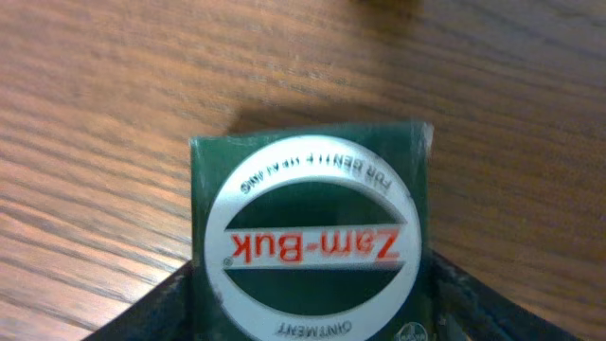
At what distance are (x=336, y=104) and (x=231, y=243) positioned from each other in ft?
0.193

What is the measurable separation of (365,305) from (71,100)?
115 millimetres

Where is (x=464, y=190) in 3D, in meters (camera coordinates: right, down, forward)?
(0.057, 0.008, 0.106)

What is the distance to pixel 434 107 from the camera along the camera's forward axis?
10.7cm

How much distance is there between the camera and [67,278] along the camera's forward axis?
0.103 metres

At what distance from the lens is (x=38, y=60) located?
10.5 cm

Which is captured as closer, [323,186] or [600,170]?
[323,186]

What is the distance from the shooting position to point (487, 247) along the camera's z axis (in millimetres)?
105

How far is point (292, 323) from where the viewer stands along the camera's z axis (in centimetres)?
7.4

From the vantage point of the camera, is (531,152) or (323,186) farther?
(531,152)

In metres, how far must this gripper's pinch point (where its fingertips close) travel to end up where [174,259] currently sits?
0.043

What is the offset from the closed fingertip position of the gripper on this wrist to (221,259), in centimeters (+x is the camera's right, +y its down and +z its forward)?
(-1.9, -1.3, -1.9)

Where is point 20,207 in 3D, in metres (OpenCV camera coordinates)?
(-0.095, 0.013, 0.103)

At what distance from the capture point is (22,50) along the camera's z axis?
4.15 inches

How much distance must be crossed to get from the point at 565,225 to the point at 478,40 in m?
0.072

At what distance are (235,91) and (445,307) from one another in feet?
0.291

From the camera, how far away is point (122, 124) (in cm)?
10.5

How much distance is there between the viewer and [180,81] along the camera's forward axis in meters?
0.106

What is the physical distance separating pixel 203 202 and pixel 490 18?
0.116m

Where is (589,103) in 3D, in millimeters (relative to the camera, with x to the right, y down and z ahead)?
(103, -23, 109)

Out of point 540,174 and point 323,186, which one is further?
point 540,174

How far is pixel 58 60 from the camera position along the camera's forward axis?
105 millimetres

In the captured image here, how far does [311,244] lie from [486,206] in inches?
2.74

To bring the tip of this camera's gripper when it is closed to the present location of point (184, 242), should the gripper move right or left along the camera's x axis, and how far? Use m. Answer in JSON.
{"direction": "left", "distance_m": 0.039}
